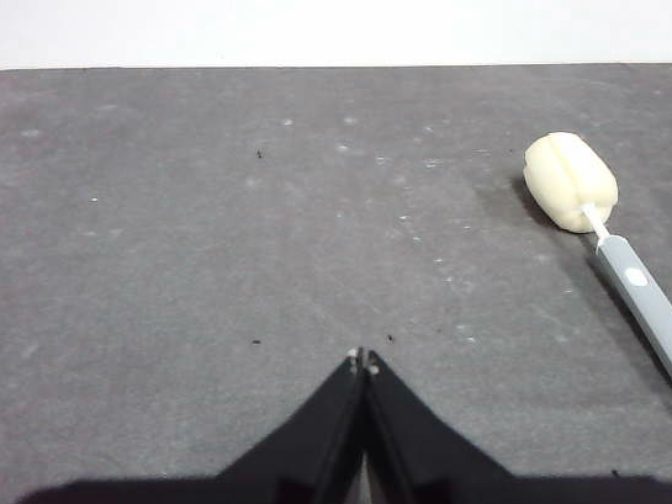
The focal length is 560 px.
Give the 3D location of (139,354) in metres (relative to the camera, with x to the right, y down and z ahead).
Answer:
(-0.101, 0.053, 0.294)

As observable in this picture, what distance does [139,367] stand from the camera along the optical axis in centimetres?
28.7

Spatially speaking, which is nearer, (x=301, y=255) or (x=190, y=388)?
(x=190, y=388)

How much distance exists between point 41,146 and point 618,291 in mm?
483

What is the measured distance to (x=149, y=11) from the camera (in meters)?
0.676

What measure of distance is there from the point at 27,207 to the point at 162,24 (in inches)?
14.09

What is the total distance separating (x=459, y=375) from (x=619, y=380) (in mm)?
82

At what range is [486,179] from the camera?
1.547 feet

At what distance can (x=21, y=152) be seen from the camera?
0.499m

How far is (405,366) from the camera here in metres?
0.286

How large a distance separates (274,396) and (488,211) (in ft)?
0.777

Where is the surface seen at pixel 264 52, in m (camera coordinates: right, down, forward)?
(-0.090, -0.252, 0.715)

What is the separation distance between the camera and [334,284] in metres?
0.346

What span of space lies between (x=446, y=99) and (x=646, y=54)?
342 mm

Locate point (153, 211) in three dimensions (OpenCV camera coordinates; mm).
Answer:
(-133, -30, 417)

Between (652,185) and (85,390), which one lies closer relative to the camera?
(85,390)

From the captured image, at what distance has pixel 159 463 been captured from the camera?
0.787 feet

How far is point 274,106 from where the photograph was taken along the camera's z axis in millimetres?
609

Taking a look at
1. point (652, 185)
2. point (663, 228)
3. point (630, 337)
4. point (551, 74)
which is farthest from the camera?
point (551, 74)

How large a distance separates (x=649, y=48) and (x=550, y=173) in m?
0.541

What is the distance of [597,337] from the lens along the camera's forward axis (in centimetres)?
30.6

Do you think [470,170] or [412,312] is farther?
[470,170]

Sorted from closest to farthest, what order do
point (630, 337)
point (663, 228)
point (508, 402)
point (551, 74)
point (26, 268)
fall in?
point (508, 402) < point (630, 337) < point (26, 268) < point (663, 228) < point (551, 74)
